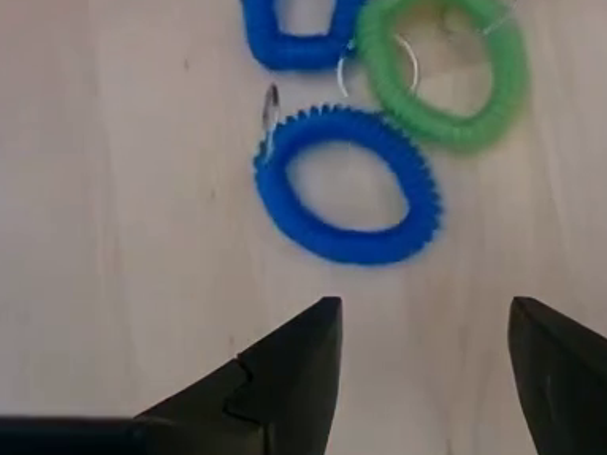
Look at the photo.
how far away is the green keychain at <441, 53> from the camera in this shot
=> Roughly 5.9 inches.
Pick the farther one: the spot at pixel <284, 317> or the spot at pixel <41, 276>.
=> The spot at pixel <41, 276>.
between the spot at pixel <370, 8> and the spot at pixel <106, 70> which is further from camera
=> The spot at pixel <106, 70>.
what is distance of the spot at pixel <561, 146> to the camera
=> Roughly 5.3 inches.
